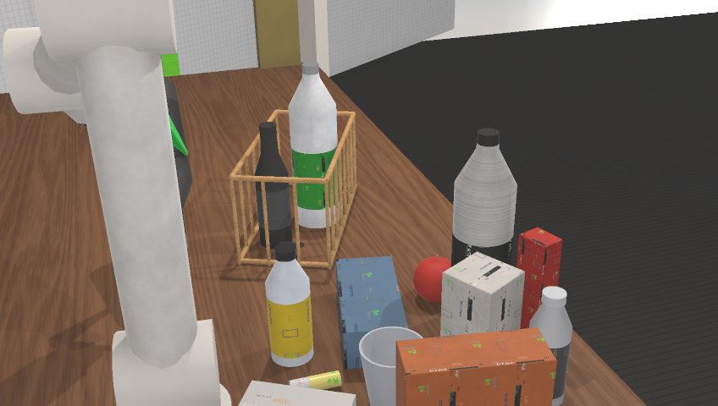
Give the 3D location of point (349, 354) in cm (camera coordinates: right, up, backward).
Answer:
(-1.4, -21.3, -106.7)

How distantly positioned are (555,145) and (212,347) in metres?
3.108

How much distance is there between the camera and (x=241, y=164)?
131.9cm

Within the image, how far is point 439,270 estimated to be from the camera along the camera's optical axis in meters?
1.190

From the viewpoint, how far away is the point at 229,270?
132.8 centimetres

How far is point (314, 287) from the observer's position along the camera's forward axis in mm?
1274

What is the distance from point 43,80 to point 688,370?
194.7 cm

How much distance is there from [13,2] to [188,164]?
2.353 metres

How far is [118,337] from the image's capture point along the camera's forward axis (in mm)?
905

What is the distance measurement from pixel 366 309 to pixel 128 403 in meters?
0.363

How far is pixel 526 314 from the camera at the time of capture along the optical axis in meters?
1.098

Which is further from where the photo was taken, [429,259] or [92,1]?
[429,259]

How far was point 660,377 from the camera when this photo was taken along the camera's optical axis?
2167 mm

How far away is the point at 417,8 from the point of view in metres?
5.505

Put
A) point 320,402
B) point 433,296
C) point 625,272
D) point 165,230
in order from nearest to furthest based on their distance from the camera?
point 165,230 → point 320,402 → point 433,296 → point 625,272

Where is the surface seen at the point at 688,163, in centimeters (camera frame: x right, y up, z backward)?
(152.9, 18.3, -352.6)

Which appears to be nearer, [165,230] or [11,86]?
[165,230]
